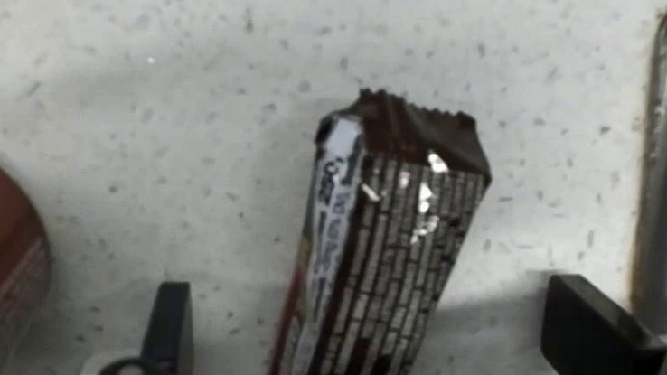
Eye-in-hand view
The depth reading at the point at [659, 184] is 0.162 metres.
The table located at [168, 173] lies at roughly 0.149 metres from the camera.
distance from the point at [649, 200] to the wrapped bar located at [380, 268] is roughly 0.072 metres
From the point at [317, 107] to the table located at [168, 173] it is 0.037 metres.
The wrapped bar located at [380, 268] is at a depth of 0.131 metres.
